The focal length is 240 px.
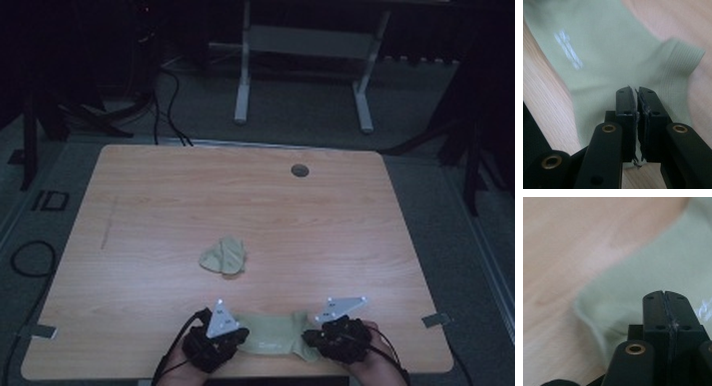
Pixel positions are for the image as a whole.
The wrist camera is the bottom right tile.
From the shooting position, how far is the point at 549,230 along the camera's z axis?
163mm

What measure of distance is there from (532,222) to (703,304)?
0.123 m

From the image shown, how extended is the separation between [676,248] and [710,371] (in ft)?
0.369

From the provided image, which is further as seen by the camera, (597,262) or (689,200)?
(689,200)

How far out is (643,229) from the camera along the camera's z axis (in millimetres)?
168

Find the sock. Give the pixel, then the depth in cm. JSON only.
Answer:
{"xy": [693, 276], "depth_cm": 14.8}

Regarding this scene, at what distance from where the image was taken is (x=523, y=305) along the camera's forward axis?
134 millimetres

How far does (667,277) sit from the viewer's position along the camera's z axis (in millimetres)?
147

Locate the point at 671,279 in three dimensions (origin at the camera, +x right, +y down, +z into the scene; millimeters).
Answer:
(34, -7, 146)

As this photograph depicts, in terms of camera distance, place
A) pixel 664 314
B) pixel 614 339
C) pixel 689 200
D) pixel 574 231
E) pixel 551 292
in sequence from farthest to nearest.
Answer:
pixel 689 200
pixel 574 231
pixel 551 292
pixel 614 339
pixel 664 314

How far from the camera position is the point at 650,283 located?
0.472 ft

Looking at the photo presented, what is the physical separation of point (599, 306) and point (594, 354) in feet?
0.091

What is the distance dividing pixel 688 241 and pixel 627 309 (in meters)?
0.070

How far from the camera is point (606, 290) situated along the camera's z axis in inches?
5.53

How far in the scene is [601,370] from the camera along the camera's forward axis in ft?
0.381

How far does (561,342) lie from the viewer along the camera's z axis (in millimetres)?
124

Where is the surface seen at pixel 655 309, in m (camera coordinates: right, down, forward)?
(0.015, 0.007, 0.092)

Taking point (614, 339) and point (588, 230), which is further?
point (588, 230)
